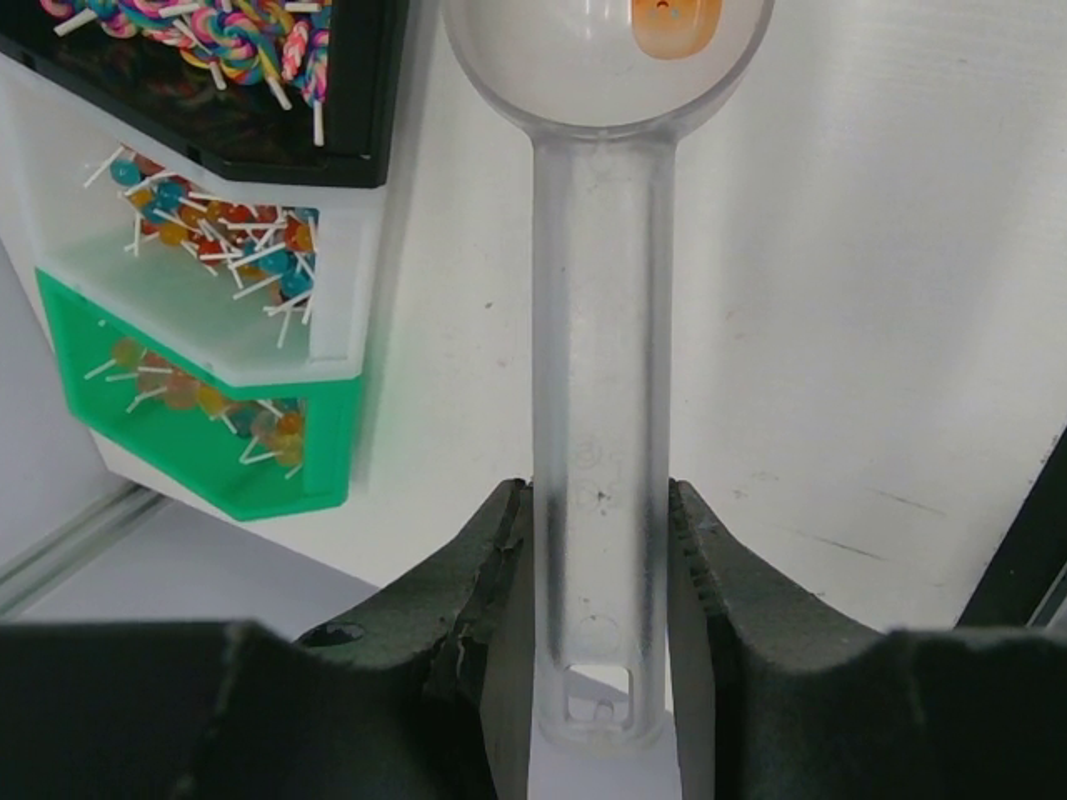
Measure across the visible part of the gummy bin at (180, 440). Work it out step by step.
Actual size ≈ 19.2 cm
Edges: (59, 369), (351, 467)
Apparent size = sqrt((351 - 59)^2 + (467 - 369)^2) = 308 px
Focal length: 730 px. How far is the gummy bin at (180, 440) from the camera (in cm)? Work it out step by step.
Depth = focal length * actual size / apparent size = 730 * 19.2 / 308 = 45.5 cm
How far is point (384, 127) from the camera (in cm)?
31.9
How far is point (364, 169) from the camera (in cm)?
32.6
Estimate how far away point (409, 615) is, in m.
0.08
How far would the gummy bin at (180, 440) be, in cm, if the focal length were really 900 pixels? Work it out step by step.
Depth = focal length * actual size / apparent size = 900 * 19.2 / 308 = 56.1 cm
